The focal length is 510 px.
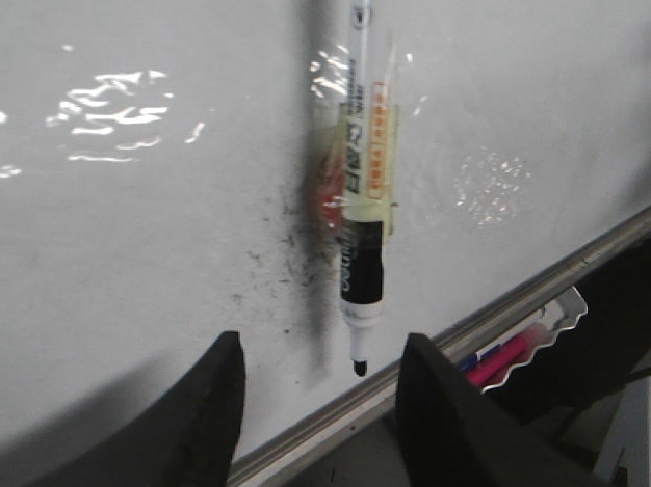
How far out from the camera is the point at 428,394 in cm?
9.1

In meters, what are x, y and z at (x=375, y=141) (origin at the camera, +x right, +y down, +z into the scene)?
(0.015, -0.031, 0.153)

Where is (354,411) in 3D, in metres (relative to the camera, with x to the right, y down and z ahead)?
(0.012, 0.069, 0.215)

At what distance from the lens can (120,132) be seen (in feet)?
0.428

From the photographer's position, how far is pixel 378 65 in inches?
5.87

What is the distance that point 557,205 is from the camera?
0.298m

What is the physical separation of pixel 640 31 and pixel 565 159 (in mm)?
98

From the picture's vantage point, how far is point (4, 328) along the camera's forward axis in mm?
127

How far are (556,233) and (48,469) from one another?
277 millimetres

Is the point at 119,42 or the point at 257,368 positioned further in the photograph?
the point at 257,368

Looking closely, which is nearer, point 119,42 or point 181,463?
point 181,463

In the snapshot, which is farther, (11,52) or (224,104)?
(224,104)

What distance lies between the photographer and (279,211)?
17.0cm

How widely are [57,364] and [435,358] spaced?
0.327ft

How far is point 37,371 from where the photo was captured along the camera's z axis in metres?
0.135

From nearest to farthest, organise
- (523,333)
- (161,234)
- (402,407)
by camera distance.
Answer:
(402,407) → (161,234) → (523,333)

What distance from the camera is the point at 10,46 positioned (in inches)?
4.38

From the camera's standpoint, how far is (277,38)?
15.1 cm

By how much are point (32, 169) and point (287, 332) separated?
99mm

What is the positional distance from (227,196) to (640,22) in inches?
11.32

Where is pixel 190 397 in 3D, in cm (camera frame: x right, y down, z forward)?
(-2.2, 2.5, 8.4)

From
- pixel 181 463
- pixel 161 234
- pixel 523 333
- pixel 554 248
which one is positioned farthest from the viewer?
pixel 523 333

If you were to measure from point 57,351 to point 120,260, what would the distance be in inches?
1.10
